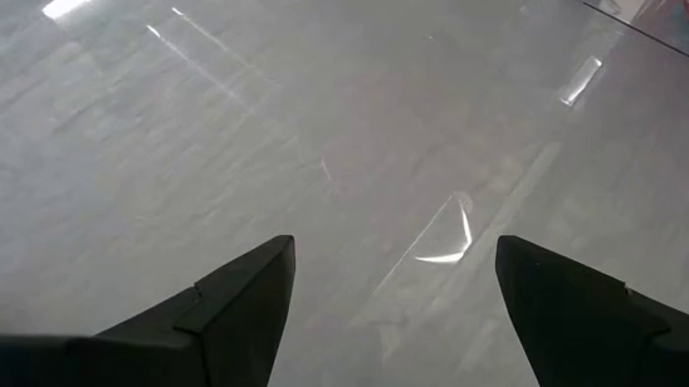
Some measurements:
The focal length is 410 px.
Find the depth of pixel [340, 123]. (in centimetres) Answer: 23.8 centimetres from the camera.
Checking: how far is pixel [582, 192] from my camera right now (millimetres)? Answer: I'd say 221 millimetres.
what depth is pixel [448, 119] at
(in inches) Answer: It's 9.4 inches away.
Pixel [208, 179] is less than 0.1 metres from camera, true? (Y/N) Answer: N
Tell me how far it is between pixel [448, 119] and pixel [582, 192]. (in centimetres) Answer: I'd say 8.6 centimetres.
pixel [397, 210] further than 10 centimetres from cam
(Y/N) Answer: Y
